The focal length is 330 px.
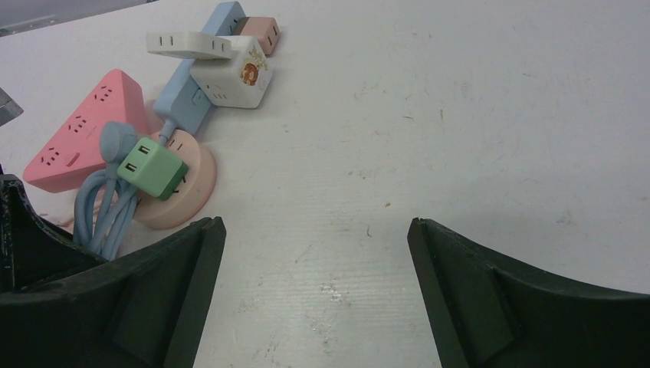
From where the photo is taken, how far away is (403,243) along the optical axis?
0.267 meters

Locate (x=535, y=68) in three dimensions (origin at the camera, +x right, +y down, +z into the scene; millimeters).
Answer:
(195, -105, 302)

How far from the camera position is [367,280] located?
0.261 meters

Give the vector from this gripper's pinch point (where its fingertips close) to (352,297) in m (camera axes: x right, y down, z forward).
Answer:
(0.027, 0.071, 0.110)

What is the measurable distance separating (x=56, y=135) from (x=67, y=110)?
0.445 ft

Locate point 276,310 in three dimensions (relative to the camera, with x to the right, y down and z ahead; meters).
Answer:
(-0.037, 0.103, 0.269)

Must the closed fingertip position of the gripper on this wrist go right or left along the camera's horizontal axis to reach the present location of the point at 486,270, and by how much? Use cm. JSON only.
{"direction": "right", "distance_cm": 4.5}

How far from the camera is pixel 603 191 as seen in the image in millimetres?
245

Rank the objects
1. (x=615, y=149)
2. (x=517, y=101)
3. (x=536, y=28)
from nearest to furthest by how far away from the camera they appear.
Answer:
(x=615, y=149) → (x=517, y=101) → (x=536, y=28)

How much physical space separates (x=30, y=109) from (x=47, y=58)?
0.105m

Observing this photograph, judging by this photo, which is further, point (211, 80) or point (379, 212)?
point (211, 80)

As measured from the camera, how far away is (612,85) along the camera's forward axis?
0.277 m

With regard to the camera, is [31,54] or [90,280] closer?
[90,280]

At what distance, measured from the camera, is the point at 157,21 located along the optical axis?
1.622 ft

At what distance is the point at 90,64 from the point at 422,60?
1.575 feet

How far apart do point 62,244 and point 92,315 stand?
0.234m

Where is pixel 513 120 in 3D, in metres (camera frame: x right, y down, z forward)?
(0.166, -0.054, 0.286)

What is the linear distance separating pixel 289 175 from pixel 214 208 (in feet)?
0.266

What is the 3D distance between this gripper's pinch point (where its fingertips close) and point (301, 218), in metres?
0.150

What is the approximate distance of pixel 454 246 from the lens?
0.104 meters

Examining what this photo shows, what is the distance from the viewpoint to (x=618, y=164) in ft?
0.821

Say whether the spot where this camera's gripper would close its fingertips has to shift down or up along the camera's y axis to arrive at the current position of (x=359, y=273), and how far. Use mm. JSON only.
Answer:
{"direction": "down", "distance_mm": 53}

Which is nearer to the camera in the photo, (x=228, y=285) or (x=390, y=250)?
(x=390, y=250)

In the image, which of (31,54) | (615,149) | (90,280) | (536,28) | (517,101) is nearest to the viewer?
(90,280)

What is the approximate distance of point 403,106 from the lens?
32.1 centimetres

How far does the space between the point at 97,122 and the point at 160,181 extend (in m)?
0.119

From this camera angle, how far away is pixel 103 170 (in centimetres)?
30.0
